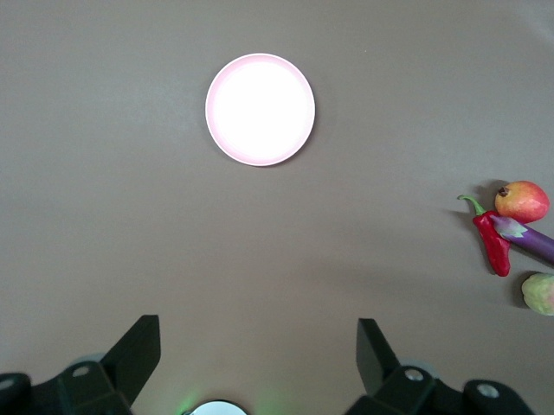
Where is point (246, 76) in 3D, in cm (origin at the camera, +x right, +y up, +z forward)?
(-6.1, 24.6, 61.0)

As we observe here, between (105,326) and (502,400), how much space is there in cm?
76.6

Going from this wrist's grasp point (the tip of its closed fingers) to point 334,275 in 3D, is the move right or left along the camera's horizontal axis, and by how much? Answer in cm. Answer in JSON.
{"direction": "right", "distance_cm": 12.0}

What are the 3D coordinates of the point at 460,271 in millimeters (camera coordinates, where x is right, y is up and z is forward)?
(360, -119, 663)

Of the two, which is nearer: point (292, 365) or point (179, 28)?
point (179, 28)

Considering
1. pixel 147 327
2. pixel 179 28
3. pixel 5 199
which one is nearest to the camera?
pixel 147 327

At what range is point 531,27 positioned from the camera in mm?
596

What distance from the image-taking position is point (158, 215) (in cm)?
66.1

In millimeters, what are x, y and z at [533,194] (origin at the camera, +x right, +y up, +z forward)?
(437, 29, 572)

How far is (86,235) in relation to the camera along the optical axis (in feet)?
2.199

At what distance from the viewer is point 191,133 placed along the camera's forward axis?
2.086 ft

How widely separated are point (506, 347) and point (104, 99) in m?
0.939

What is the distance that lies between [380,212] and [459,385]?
40.8 cm

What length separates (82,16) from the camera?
61.2 centimetres

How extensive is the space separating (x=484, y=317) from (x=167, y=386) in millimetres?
677

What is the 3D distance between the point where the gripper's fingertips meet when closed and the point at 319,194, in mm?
500

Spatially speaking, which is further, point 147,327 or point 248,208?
point 248,208

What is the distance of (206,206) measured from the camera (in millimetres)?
656

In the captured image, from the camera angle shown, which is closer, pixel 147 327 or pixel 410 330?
pixel 147 327

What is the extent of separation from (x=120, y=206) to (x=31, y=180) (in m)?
0.184

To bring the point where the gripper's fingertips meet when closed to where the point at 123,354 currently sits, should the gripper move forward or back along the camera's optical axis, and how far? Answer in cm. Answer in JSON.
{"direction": "back", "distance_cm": 4.8}

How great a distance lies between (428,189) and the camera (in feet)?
2.105

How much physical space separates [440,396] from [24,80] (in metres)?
0.810

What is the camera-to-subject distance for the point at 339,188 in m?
0.644

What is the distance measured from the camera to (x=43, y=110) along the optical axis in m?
0.637

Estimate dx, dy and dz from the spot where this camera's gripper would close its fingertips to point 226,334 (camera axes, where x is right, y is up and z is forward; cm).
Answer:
(-10.0, -19.3, 52.9)

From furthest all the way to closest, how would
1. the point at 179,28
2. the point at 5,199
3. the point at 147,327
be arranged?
the point at 5,199
the point at 179,28
the point at 147,327
